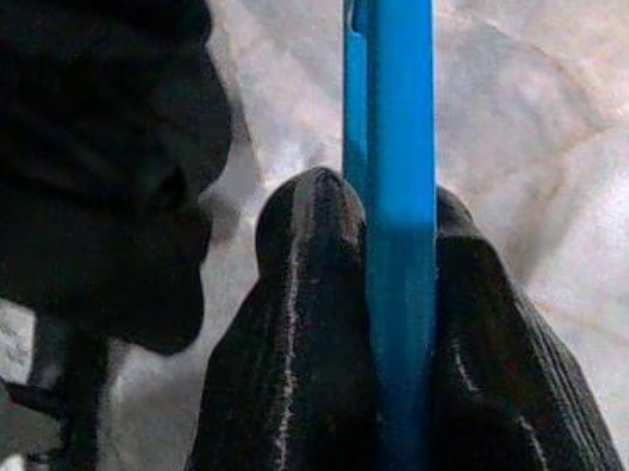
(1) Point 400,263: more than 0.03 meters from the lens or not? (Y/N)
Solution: Y
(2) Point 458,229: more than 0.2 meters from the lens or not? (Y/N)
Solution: N
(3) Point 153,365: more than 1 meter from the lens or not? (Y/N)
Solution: N
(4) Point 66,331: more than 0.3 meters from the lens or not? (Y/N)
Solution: Y
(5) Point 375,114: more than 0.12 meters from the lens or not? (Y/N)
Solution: N
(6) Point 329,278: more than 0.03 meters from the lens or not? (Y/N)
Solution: Y
